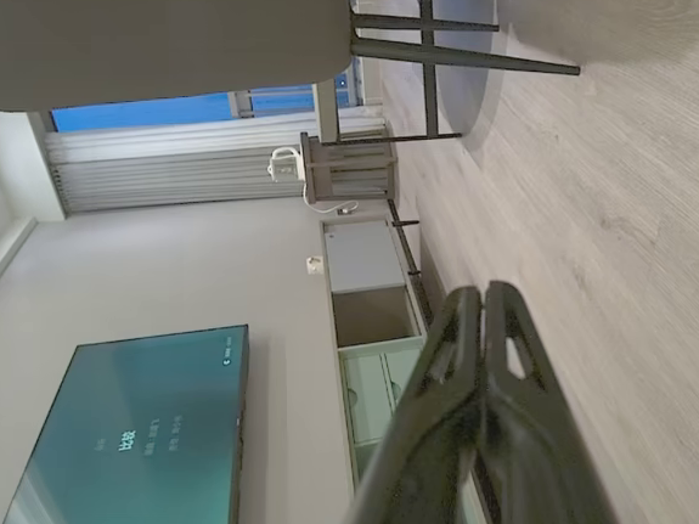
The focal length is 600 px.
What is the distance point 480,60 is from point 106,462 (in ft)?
6.183

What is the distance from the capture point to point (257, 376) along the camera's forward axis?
2.638m

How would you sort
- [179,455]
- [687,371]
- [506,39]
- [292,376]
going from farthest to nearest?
1. [292,376]
2. [179,455]
3. [506,39]
4. [687,371]

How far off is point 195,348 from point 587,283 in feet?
6.336

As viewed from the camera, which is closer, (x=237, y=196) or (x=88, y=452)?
(x=88, y=452)

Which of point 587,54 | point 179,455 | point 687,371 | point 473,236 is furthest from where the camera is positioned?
point 179,455

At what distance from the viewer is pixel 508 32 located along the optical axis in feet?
4.252

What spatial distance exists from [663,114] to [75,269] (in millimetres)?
3315

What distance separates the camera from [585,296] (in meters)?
1.072

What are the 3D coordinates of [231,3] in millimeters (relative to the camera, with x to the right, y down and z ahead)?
(-168, -374, 878)

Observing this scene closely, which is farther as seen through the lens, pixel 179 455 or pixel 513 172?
pixel 179 455

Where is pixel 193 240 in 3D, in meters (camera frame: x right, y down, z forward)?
(-0.839, -0.136, 3.578)

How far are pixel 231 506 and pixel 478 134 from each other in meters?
1.367

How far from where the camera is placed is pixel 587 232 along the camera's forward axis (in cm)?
101.8

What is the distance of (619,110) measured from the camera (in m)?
0.846

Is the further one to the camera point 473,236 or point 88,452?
point 88,452

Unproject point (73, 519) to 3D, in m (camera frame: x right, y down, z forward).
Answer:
(-0.808, 0.767, 2.075)

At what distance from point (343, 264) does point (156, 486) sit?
40.38 inches

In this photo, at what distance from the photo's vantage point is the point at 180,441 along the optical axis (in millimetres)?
2255

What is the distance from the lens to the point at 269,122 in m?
3.644

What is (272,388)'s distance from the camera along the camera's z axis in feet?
8.422

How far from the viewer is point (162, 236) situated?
11.960ft

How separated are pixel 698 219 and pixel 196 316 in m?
2.597
